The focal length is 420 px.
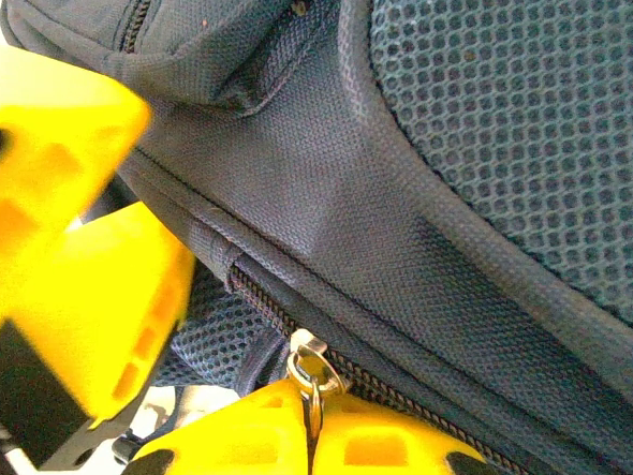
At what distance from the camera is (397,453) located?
0.070 metres

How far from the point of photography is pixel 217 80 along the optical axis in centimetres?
10.1

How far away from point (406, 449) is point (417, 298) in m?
0.026

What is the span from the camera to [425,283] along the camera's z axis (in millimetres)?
78

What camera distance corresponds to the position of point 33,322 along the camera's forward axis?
4.03 inches

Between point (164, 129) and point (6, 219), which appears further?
point (164, 129)

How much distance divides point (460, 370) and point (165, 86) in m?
0.094

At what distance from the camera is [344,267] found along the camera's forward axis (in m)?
0.082

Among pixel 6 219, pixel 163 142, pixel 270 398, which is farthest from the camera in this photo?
pixel 163 142

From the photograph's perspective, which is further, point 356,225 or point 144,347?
point 144,347

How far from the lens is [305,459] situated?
0.062m

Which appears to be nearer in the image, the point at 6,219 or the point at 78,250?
the point at 6,219

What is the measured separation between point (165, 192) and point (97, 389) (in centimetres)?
5.1

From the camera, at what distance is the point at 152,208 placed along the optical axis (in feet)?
0.367

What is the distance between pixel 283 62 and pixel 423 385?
0.077 m

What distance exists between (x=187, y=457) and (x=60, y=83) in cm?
6.3

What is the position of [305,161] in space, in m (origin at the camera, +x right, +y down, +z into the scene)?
(-0.002, -0.016, 0.092)

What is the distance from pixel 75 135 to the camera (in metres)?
0.068

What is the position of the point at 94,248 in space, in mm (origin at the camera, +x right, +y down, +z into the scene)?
(-62, 3, 117)

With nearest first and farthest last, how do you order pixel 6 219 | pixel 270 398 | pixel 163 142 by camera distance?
pixel 6 219 < pixel 270 398 < pixel 163 142

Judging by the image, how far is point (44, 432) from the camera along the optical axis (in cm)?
9.5

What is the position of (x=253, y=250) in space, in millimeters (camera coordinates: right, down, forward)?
(-13, 3, 90)
